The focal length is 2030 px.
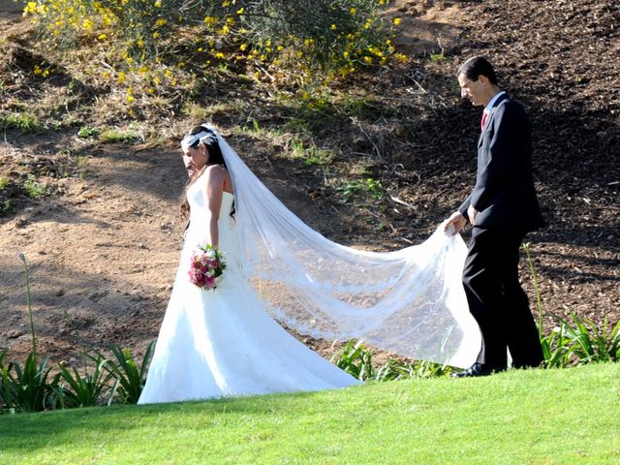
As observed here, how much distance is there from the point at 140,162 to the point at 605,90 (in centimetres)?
529

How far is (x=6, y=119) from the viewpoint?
2416 cm

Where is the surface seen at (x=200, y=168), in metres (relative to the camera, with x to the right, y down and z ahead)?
(-0.76, -0.45, 14.12)

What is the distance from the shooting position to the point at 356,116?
23.6 m

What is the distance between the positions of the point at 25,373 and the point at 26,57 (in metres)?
12.5

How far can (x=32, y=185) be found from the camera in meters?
21.8

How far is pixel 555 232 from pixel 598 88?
3933 mm

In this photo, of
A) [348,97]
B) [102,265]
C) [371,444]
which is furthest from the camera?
[348,97]

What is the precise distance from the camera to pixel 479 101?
43.2 feet

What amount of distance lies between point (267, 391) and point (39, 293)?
554 centimetres

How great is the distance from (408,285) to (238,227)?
4.19 feet

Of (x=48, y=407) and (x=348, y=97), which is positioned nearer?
(x=48, y=407)

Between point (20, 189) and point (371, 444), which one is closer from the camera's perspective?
point (371, 444)

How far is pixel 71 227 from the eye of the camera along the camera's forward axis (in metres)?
20.5

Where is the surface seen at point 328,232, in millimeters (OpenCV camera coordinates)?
(190, 5, 20437)

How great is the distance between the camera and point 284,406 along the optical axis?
38.6 feet

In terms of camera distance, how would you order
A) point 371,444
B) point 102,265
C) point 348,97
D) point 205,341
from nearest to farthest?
1. point 371,444
2. point 205,341
3. point 102,265
4. point 348,97

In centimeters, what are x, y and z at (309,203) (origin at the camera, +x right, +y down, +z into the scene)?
(-1, -30, 2136)

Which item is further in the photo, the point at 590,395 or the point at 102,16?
the point at 102,16

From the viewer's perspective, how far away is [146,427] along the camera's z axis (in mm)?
11273

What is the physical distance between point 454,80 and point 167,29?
358cm

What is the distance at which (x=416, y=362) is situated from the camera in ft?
50.1

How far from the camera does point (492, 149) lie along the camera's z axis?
42.1 feet
